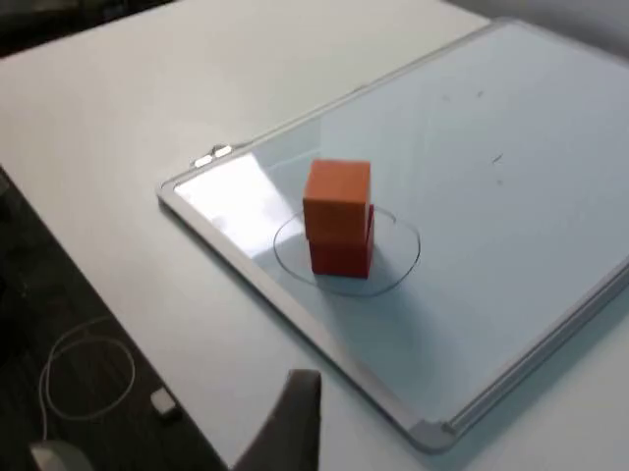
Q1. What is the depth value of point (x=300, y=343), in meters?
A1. 0.489

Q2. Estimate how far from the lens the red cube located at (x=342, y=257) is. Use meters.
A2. 0.504

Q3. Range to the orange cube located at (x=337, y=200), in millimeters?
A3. 454

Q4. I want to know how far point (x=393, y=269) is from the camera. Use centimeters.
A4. 53.4

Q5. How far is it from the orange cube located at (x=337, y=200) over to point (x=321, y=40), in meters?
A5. 0.485

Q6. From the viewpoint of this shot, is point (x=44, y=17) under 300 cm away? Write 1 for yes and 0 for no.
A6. 1

